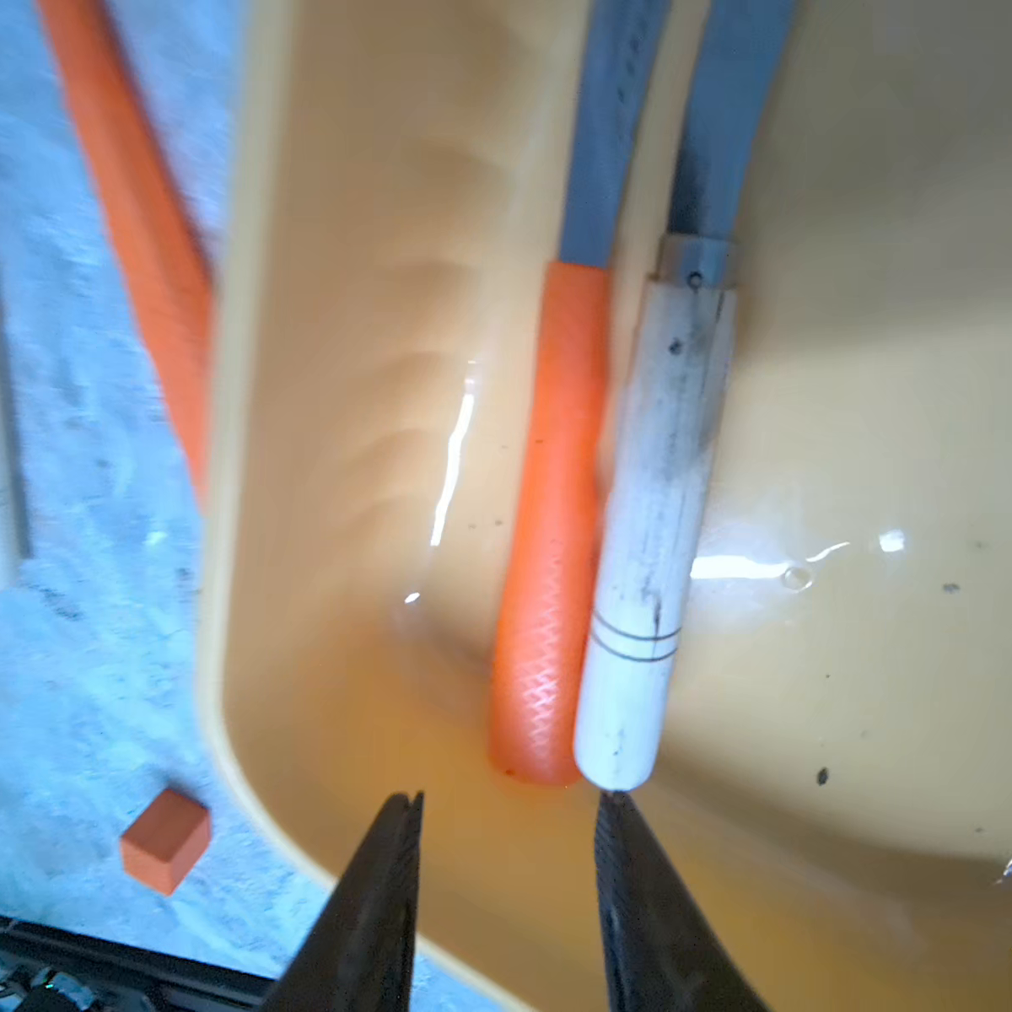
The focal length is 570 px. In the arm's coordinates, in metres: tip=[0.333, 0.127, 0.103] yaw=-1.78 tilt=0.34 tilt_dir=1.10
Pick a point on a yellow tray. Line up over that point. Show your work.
Yellow tray: pixel (990, 599)
Where the gripper would land: (581, 605)
Offset right in the picture ≈ 0.095 m
Offset up in the picture ≈ 0.011 m
Picture right, in the arm's axes = (cos(yaw), sin(yaw)) = (cos(-1.78), sin(-1.78)) = (-0.208, -0.978)
Picture up, in the arm's axes = (-sin(yaw), cos(yaw)) = (0.978, -0.208)
Move = offset right × picture right + offset up × picture up = 0.095 × (-0.208, -0.978) + 0.011 × (0.978, -0.208) = (-0.009, -0.095) m
New position = tip + move = (0.333, 0.127) + (-0.009, -0.095) = (0.324, 0.032) m
Length of the move = √((-0.009)² + (-0.095)²) = 0.095 m
Lined up already (within 0.02 m)? 0.095 ≥ 0.02, so no
